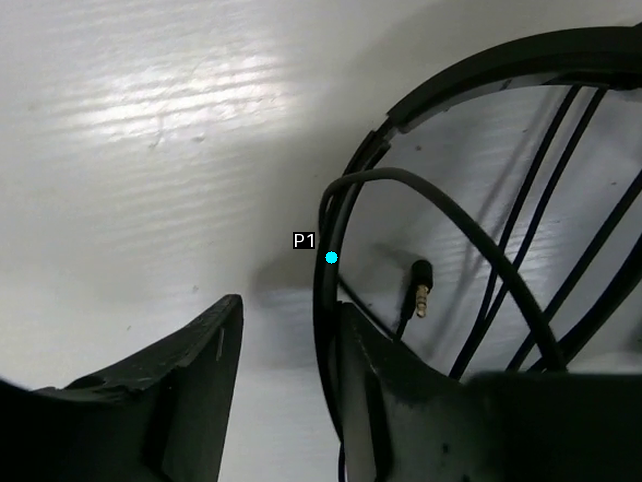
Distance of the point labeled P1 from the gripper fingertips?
Around 1.0 inches to the point labeled P1.
